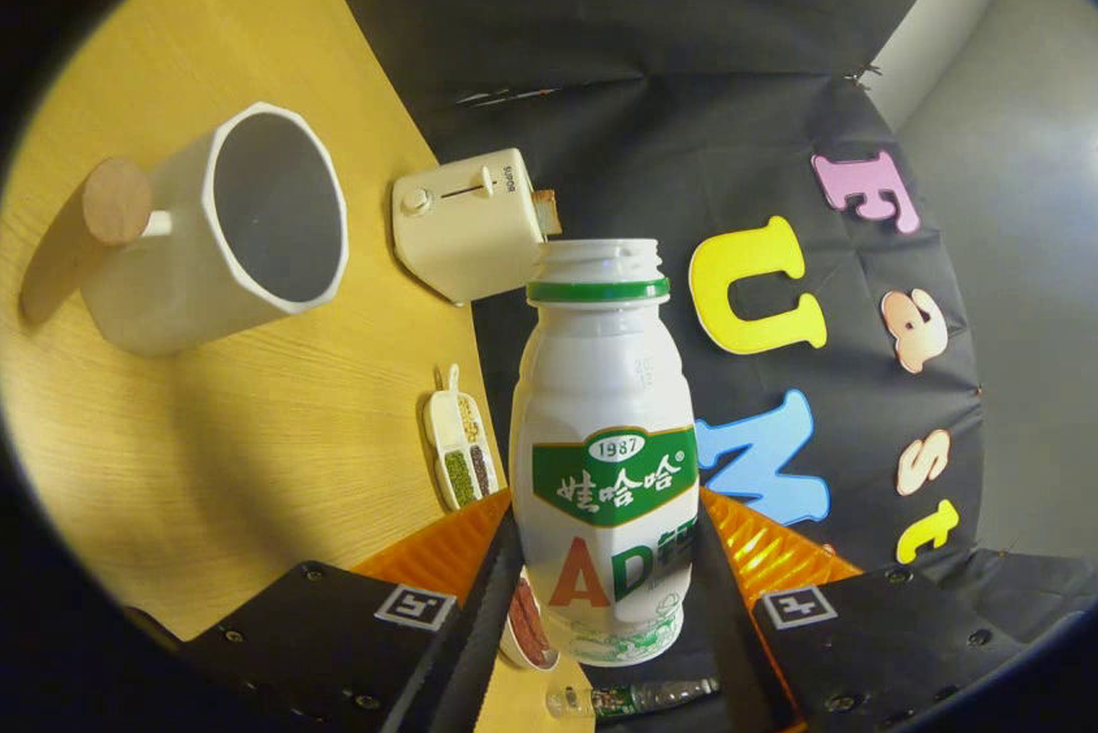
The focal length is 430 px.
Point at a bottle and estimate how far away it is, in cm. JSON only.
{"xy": [605, 466], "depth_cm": 10.0}
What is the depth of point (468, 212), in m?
0.509
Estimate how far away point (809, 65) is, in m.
1.123
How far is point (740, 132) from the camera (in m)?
1.104
